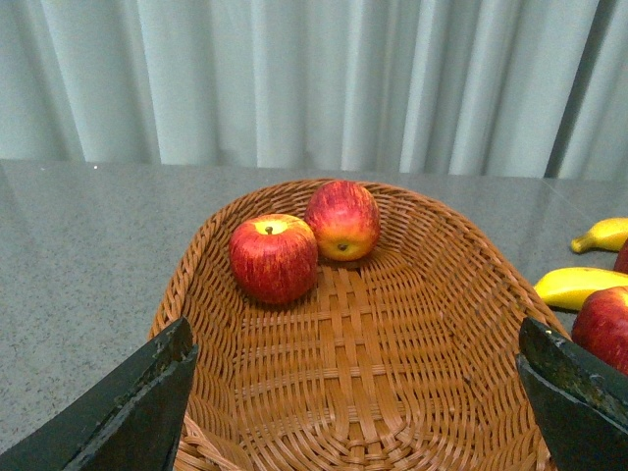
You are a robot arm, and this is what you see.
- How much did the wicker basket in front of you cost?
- Can't tell from the photo.
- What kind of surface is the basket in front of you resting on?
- A grey speckled tabletop.
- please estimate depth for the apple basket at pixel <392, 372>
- 0.266 m
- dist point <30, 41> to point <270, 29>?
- 0.386 m
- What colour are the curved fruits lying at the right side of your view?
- They are yellow.
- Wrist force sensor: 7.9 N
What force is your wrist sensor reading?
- My wrist force sensor reads 7.9 N.
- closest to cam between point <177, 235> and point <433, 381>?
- point <433, 381>
